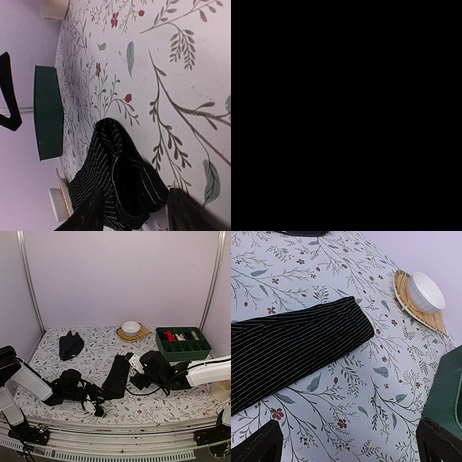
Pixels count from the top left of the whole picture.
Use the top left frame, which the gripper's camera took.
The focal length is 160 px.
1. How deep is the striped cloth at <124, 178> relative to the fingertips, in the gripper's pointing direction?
16 mm or so.
